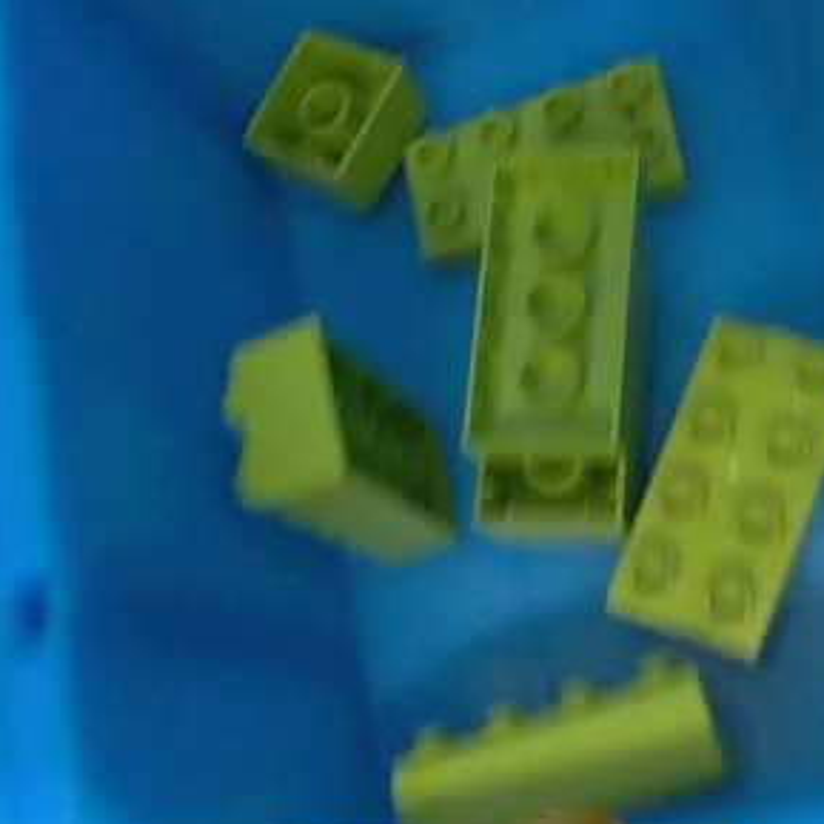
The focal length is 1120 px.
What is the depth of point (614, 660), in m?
0.24
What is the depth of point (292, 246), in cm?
28.6
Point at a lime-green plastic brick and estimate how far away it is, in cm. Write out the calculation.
Pixel: (768, 403)
Endpoints: (678, 635), (793, 334)
Size in pixels = √((793 - 678)² + (635 - 334)²) = 322 px
Real size ≈ 6.5 cm
Depth = focal length × real size / size in pixels = 1120 × 6.5 / 322 = 22.6 cm
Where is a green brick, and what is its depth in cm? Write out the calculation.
Pixel: (337, 124)
Endpoints: (305, 181), (375, 50)
Size in pixels = √((375 - 305)² + (181 - 50)²) = 149 px
Real size ≈ 3.5 cm
Depth = focal length × real size / size in pixels = 1120 × 3.5 / 149 = 26.3 cm
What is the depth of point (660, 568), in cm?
22.5
